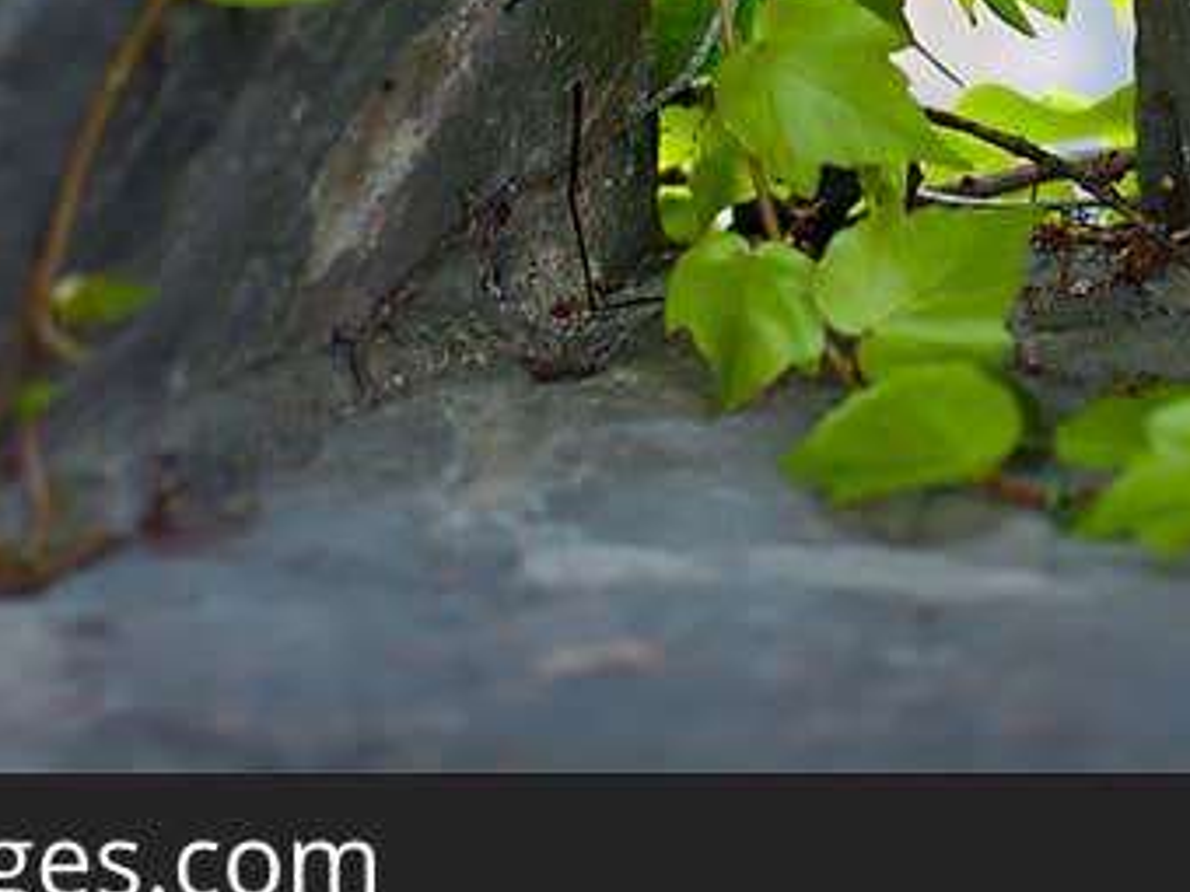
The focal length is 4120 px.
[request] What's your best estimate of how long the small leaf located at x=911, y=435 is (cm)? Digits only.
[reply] 4.2
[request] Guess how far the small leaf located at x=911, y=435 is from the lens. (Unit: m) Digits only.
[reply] 0.718
